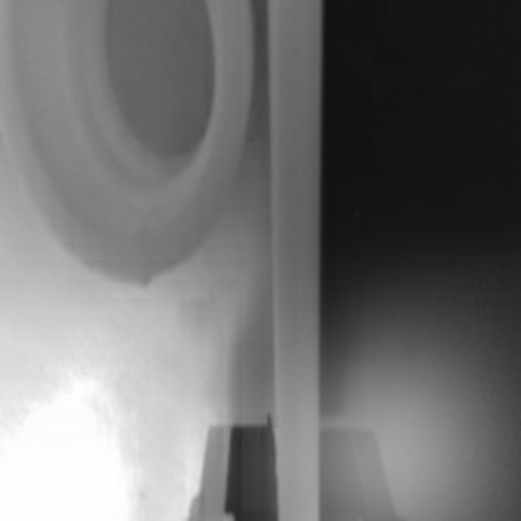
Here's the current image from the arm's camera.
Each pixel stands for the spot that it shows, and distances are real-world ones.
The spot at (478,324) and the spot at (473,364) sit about 0.7 cm from each other.
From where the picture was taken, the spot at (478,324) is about 9.8 cm away.
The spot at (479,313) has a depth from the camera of 9.7 cm.
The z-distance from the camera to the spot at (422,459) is 10.5 cm.
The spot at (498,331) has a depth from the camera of 9.8 cm.
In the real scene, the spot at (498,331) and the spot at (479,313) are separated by 0.6 cm, point to point.
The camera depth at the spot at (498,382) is 10.1 cm.
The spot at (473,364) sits 10.0 cm from the camera.
